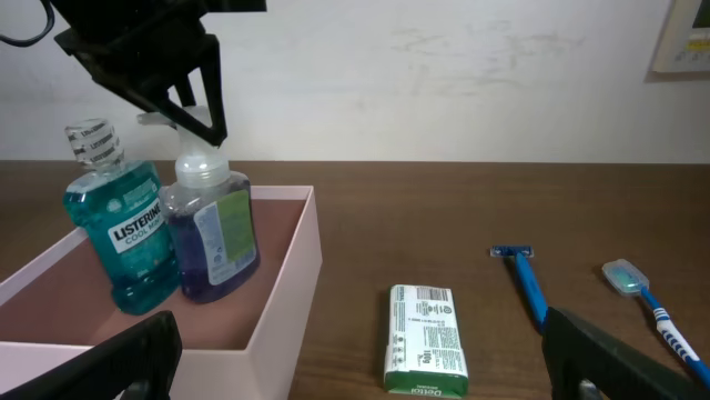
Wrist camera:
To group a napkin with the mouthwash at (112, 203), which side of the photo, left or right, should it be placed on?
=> Left.
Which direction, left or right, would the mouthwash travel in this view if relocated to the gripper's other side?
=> Right.
